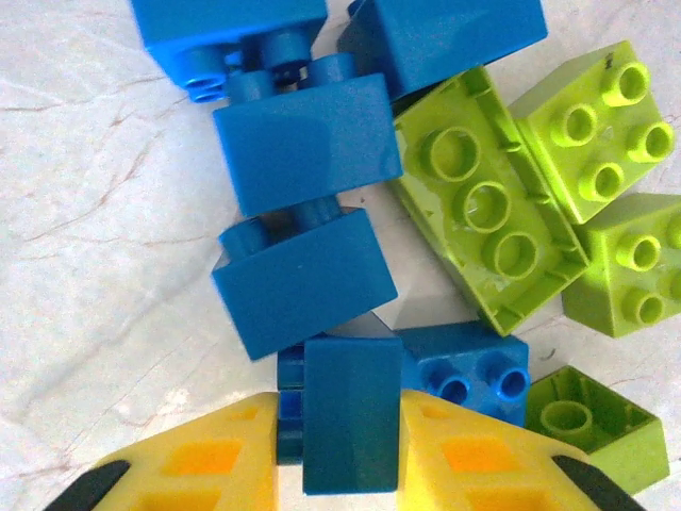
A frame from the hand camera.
farther item, the blue lego seen at 351,416 vs the surface at 111,264:
surface at 111,264
the surface at 316,452 z distance from camera (centimetres):
8
farther from viewpoint the surface at 287,138 vs the surface at 530,390:
surface at 530,390
the surface at 621,412 depth (centimetres):
11
nearer the camera, the surface at 582,88 or the surface at 310,174:
surface at 310,174
straight-line distance the surface at 316,452 to the surface at 621,412 (centimetres):
9
